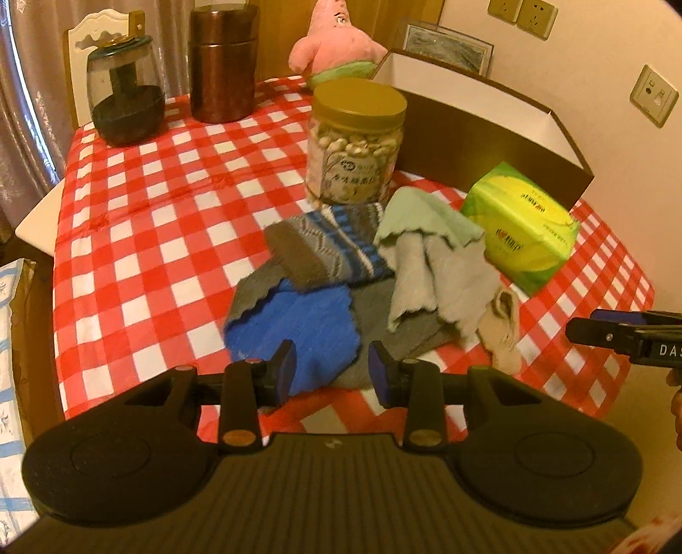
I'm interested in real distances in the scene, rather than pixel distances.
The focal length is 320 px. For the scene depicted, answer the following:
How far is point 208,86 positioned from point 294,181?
8.81 inches

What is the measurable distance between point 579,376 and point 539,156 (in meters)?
0.280

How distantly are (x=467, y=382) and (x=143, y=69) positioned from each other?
0.530 meters

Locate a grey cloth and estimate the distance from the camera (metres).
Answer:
(396, 323), 0.240 metres

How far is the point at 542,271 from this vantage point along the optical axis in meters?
0.291

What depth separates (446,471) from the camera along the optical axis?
0.159 ft

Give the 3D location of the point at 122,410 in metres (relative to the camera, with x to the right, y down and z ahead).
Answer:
(-0.053, 0.035, 0.061)

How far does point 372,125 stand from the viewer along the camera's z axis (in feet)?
0.863

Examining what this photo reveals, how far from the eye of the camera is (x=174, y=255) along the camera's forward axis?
0.297m

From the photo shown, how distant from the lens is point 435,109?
0.342 metres

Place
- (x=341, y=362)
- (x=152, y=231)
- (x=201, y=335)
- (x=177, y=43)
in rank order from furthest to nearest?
(x=177, y=43), (x=152, y=231), (x=201, y=335), (x=341, y=362)

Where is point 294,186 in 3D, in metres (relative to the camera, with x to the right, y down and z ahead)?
(-0.048, -0.103, 0.383)

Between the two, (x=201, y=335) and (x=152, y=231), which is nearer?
(x=201, y=335)

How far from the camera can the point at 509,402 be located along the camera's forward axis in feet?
0.243

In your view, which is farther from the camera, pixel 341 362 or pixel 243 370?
pixel 341 362

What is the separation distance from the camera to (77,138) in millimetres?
397

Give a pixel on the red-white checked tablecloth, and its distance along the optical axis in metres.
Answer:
(141,238), 0.301 metres

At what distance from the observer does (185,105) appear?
485 mm

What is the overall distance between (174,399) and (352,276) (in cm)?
21.2
